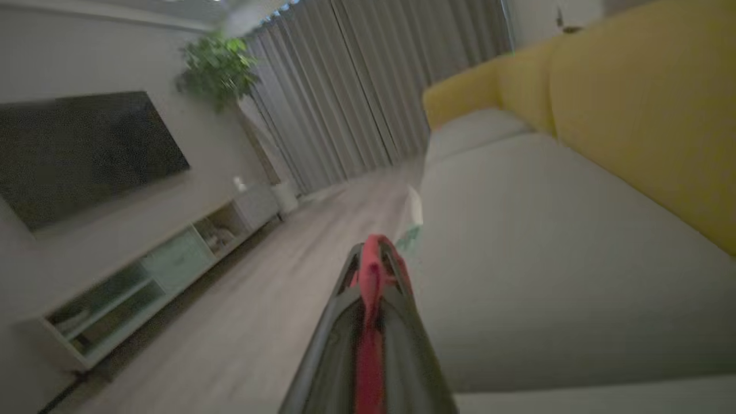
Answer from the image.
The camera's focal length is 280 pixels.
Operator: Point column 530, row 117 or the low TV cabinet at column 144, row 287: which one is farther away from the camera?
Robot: The low TV cabinet at column 144, row 287.
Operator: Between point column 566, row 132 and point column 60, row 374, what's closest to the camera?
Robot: Point column 566, row 132.
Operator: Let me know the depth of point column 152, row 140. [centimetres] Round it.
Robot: 223 centimeters.
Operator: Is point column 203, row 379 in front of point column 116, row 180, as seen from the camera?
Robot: Yes.
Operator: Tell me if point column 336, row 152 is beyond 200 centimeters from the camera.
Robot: Yes.
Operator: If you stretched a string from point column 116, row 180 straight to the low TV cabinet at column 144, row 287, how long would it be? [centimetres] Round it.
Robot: 79 centimeters.
